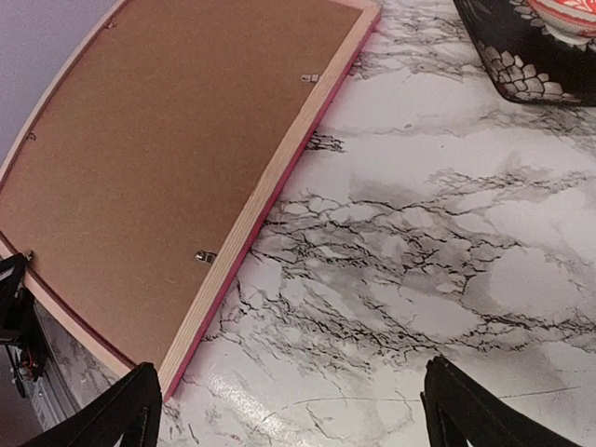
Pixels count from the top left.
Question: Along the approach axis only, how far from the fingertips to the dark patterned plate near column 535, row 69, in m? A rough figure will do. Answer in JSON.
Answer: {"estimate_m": 0.16}

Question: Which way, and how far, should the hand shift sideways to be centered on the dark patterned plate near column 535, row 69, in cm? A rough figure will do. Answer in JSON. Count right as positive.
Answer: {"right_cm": 20}

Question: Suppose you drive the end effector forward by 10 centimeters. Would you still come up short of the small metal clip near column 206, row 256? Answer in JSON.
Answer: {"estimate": true}

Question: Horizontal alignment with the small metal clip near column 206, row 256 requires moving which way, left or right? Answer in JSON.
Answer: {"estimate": "left"}

